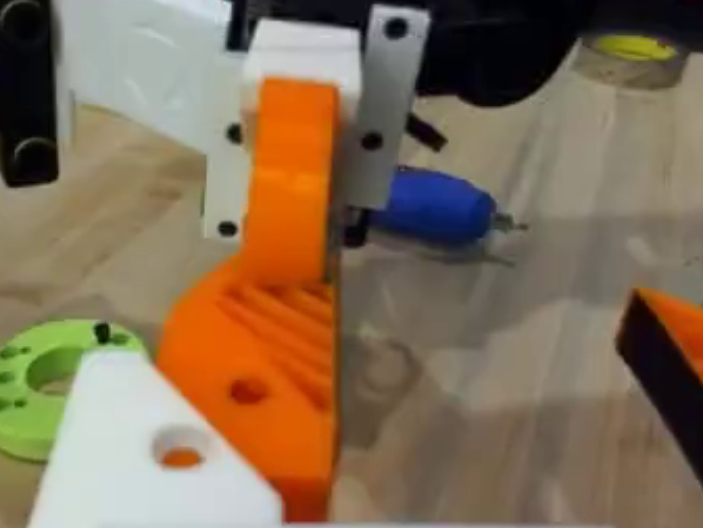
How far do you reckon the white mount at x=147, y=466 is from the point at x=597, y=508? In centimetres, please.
It's about 28.6 cm.
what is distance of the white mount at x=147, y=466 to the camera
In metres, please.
Roughly 0.125 m from the viewpoint.
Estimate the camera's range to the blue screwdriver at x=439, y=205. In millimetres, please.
Somewhere near 508 mm.
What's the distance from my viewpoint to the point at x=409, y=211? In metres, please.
0.516 m from the camera.
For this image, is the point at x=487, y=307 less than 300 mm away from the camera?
no
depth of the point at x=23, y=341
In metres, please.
Around 0.389 m.
